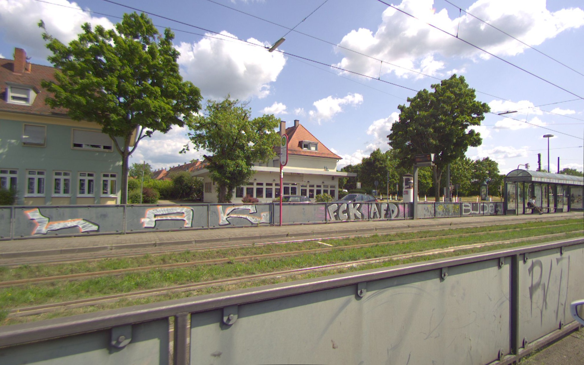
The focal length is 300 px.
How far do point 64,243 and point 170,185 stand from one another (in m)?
33.1

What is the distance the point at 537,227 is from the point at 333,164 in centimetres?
3335

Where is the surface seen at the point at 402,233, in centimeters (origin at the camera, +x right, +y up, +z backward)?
(394, -170, -1093)

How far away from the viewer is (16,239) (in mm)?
8030

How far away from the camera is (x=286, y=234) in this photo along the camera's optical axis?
9.93 m

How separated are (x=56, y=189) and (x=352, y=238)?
21435 mm

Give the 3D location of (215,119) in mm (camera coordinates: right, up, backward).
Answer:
(-5508, 4353, -20866)

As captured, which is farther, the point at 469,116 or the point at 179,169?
the point at 179,169

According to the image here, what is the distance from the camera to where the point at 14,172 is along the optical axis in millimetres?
19653

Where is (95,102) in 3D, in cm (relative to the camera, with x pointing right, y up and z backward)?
(-1050, 415, -1579)

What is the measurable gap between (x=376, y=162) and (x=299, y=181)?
2383 cm

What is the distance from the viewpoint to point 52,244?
738cm

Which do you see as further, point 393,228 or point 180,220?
point 393,228

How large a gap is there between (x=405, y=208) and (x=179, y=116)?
15028mm

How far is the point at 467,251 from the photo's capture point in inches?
303

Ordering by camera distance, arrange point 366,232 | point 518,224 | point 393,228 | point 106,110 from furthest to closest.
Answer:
point 106,110 → point 518,224 → point 393,228 → point 366,232

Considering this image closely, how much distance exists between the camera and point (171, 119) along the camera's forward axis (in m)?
19.9

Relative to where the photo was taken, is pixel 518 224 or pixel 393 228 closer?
pixel 393 228

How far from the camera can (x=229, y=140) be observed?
1008 inches

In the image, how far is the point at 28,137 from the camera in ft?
65.0

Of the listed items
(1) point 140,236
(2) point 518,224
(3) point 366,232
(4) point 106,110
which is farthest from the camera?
(4) point 106,110

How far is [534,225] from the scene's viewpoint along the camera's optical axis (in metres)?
13.4

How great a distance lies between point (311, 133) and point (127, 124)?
29183 mm
